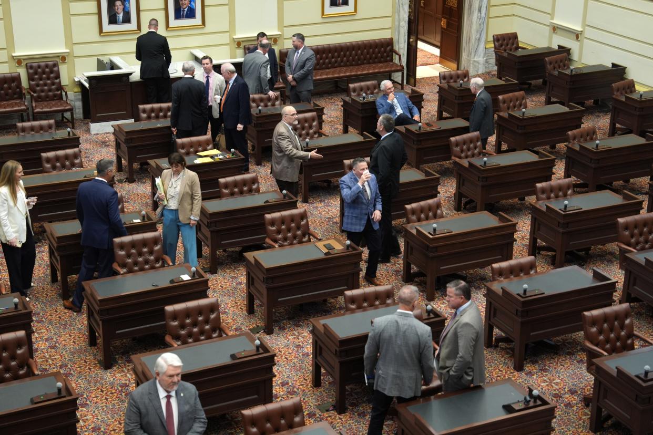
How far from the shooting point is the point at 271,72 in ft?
47.8

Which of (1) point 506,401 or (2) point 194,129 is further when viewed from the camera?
(2) point 194,129

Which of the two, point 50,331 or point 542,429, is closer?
point 542,429

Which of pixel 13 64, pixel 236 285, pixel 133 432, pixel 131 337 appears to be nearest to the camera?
pixel 133 432

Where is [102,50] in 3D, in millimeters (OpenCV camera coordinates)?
(-4009, -2991, 15195)

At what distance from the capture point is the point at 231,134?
12.5 meters

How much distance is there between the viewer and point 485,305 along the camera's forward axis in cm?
957

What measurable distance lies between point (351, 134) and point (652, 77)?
616 centimetres

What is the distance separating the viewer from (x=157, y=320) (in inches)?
331

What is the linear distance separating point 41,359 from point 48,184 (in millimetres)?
2971

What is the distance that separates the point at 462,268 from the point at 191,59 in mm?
8314

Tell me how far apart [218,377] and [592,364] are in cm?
335

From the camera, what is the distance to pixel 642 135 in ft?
46.2

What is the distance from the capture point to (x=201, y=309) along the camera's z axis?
7.86m

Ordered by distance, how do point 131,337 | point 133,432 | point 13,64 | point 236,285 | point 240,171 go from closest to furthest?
point 133,432, point 131,337, point 236,285, point 240,171, point 13,64

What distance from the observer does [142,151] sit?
12562mm

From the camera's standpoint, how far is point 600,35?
1628 centimetres

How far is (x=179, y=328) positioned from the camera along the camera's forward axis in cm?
777

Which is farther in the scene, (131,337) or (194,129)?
(194,129)

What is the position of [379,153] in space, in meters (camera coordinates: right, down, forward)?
(0.61, -0.73, 9.74)

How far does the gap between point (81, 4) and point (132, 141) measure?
3800 millimetres

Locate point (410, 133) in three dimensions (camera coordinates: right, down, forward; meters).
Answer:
(1.25, -1.26, 12.62)

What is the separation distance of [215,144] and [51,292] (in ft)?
12.8
